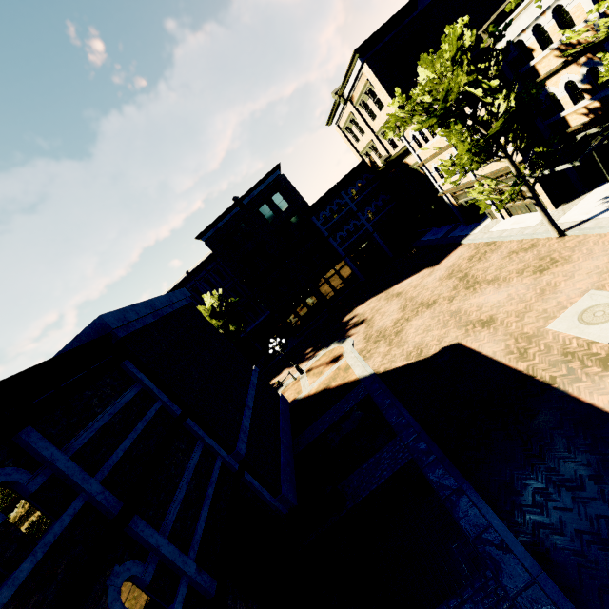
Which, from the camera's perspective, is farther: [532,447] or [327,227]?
[327,227]

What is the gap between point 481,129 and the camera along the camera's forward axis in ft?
45.0

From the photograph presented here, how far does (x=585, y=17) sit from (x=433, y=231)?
724 inches

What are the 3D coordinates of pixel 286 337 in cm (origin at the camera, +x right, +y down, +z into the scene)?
(-206, 385, 3569)

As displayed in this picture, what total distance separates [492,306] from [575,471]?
27.2 feet

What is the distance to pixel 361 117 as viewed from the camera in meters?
26.7

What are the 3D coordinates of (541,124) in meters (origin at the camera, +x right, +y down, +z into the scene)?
(12.13, -9.22, 15.56)

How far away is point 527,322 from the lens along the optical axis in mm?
11742

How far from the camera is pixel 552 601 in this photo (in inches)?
220

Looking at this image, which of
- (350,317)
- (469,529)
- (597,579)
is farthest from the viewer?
(350,317)

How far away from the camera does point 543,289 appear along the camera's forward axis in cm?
1254

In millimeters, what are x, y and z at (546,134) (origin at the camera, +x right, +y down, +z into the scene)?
(12520, -8781, 15742)

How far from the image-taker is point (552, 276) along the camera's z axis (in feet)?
42.0

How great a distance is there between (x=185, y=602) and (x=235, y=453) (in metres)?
5.50

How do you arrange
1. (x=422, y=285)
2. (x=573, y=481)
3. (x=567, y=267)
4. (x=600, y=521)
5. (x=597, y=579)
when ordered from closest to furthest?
(x=597, y=579) → (x=600, y=521) → (x=573, y=481) → (x=567, y=267) → (x=422, y=285)

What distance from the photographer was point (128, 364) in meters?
9.84

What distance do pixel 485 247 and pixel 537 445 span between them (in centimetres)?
1442

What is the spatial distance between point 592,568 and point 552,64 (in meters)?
18.3

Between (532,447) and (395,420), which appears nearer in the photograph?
(532,447)

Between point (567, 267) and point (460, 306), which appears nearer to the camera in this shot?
point (567, 267)

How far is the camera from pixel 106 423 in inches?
304

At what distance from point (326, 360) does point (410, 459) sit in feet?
40.7

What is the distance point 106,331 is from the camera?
10.4m
